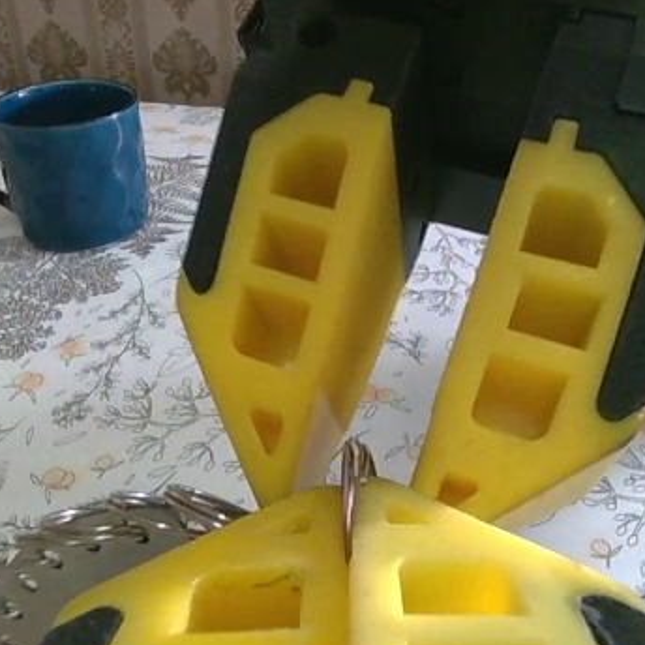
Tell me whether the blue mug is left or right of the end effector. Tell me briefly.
From the hand's current position, the blue mug is to the left.

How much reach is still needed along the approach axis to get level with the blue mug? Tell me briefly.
For the fingertips to be even with the blue mug, the arm must advance 32.6cm.

